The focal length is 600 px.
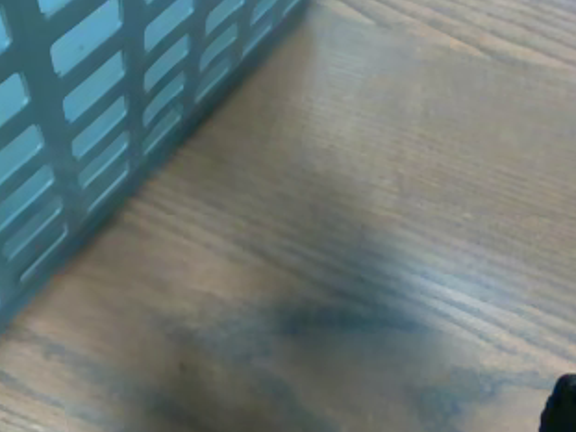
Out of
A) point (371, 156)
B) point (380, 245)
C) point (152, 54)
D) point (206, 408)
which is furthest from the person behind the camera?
point (371, 156)

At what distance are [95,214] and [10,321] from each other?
5.7cm

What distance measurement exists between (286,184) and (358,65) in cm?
9.2

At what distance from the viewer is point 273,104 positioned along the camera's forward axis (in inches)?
12.77

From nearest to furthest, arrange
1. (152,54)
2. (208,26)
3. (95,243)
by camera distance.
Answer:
1. (152,54)
2. (208,26)
3. (95,243)

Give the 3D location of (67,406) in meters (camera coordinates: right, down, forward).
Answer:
(-0.089, 0.077, 0.239)

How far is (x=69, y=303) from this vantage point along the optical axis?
25.9 cm

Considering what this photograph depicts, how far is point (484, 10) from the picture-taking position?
38.2 cm

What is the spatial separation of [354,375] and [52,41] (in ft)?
0.60

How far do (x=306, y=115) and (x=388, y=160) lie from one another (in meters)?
0.05

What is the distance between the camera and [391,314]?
278 millimetres

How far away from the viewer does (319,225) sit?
294 mm

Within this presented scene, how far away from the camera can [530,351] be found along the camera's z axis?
0.917ft

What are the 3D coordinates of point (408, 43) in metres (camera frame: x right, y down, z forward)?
(0.071, -0.103, 0.360)

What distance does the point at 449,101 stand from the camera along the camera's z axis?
0.34 m

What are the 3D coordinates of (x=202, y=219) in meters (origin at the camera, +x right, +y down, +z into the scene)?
(-0.041, 0.002, 0.287)

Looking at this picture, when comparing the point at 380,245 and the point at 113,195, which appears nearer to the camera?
the point at 113,195

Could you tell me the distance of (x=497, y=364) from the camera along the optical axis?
27.4 centimetres

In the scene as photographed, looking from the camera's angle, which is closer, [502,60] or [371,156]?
[371,156]

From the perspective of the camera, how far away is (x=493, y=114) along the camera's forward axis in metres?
0.34

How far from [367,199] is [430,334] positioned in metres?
0.07

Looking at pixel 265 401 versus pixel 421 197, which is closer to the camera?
pixel 265 401

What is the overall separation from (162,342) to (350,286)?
0.292ft
